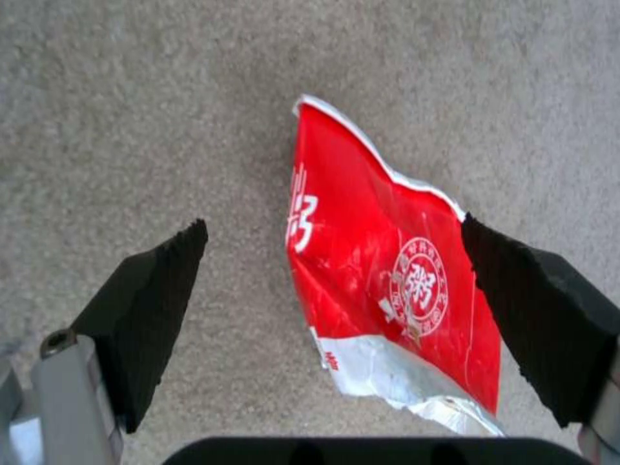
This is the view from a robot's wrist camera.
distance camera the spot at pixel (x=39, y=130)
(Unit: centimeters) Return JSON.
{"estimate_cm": 13.1}

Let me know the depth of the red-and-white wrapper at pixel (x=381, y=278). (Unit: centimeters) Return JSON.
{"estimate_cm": 15.8}

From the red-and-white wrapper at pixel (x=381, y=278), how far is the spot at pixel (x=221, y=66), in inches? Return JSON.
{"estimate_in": 4.5}

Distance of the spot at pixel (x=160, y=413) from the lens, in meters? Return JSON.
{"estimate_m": 0.155}

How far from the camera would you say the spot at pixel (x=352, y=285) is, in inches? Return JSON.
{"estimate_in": 5.8}

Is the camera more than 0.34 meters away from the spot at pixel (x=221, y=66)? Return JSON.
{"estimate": false}

